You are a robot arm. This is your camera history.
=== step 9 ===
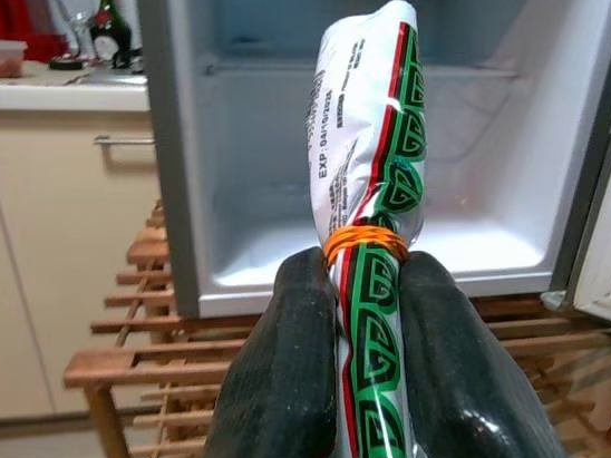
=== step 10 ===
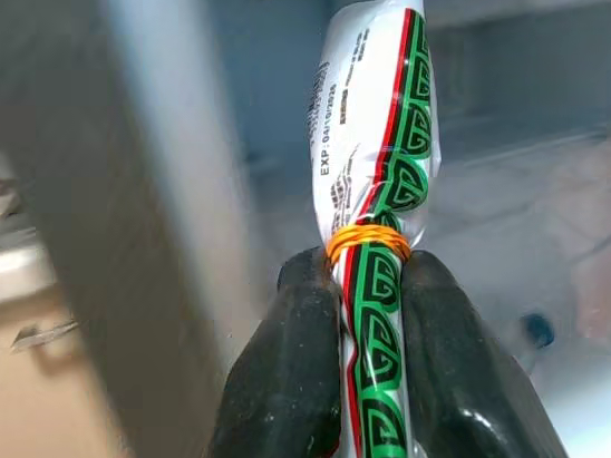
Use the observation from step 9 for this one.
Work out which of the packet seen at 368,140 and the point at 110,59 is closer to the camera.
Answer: The packet seen at 368,140
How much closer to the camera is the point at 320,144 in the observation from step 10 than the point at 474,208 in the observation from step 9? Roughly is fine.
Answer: 19 inches
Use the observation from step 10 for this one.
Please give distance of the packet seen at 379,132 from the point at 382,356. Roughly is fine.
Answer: 2 inches
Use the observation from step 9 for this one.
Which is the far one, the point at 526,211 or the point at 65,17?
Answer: The point at 65,17
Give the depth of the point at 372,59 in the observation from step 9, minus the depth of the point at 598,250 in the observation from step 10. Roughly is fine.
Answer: -11 inches
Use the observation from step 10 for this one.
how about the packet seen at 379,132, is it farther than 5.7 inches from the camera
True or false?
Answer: False
